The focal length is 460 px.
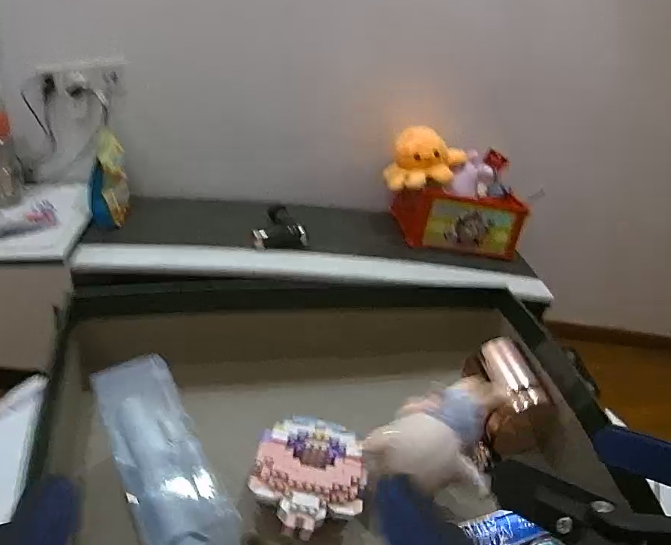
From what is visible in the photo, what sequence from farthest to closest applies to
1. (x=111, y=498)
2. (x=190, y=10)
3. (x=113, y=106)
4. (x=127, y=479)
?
1. (x=113, y=106)
2. (x=190, y=10)
3. (x=111, y=498)
4. (x=127, y=479)

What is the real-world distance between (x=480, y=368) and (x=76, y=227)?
3.165ft

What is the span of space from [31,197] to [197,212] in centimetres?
45.2

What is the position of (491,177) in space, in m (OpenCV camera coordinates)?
(0.450, -0.276, 1.246)

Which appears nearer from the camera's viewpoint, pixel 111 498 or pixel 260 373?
pixel 111 498

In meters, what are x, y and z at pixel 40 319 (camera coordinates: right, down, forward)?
(-0.679, 0.091, 0.912)

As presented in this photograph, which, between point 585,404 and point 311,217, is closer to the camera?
point 585,404

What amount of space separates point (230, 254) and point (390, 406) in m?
0.773

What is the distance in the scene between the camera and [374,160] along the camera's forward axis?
126.7 cm

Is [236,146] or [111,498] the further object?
[236,146]

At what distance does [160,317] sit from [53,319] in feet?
2.877

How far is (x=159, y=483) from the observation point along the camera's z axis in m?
0.132

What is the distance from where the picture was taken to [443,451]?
0.647 feet

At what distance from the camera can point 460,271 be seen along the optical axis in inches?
44.10

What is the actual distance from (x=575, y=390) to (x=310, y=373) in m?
0.161

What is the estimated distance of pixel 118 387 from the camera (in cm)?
16.2

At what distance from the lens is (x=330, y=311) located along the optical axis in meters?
0.273

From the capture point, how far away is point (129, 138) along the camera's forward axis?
111.1cm

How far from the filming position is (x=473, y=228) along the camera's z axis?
117.3 centimetres

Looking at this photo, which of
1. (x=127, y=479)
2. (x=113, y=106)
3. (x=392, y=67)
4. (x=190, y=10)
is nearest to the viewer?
(x=127, y=479)

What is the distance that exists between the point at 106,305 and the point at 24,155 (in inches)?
44.94

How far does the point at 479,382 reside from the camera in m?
0.257

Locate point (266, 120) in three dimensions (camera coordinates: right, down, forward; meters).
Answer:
(-0.161, -0.401, 1.162)
